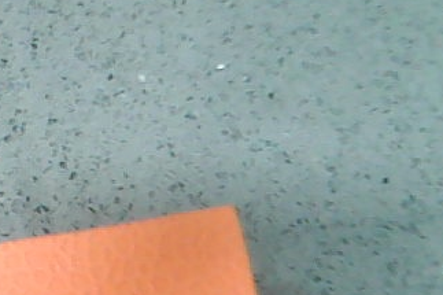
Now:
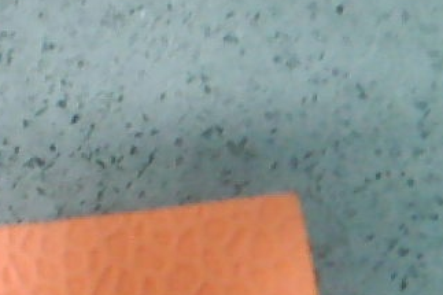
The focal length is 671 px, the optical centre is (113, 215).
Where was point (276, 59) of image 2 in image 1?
[224, 133]
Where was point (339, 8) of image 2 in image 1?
[270, 95]
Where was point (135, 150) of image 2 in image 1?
[118, 200]
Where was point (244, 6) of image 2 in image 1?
[200, 92]
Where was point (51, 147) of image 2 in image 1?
[54, 197]
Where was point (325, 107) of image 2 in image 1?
[260, 169]
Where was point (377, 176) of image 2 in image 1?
[298, 221]
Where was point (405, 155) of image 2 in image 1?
[319, 206]
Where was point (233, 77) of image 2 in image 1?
[192, 146]
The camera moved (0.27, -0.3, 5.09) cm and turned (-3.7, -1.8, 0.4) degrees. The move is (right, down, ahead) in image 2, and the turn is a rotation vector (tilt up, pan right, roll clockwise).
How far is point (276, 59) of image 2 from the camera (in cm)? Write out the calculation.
Match in image 1: (224, 133)
Lens distortion: small
Corrected for the turn = (224, 133) rotated by (3.7, 1.8, -0.4) degrees = (246, 87)
Shift in x = 246 - 276 = -30 px
Pixels from centre = 246 - 113 = 133 px
Depth = (focal length × move right - pixels from centre × move ahead) / shift = (671 × 0.27 - 133 × 5.09) / (-30) = (181.17 - 676.97) / (-30) = -495.8 / (-30) = 16.5 cm
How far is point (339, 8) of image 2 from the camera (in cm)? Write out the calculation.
Match in image 1: (270, 95)
Lens distortion: small
Corrected for the turn = (270, 95) rotated by (3.7, 1.8, -0.4) degrees = (294, 47)
Shift in x = 294 - 339 = -45 px
Pixels from centre = 294 - 113 = 181 px
Depth = (focal length × move right - pixels from centre × move ahead) / shift = (671 × 0.27 - 181 × 5.09) / (-45) = (181.17 - 921.29) / (-45) = -740.12 / (-45) = 16.4 cm
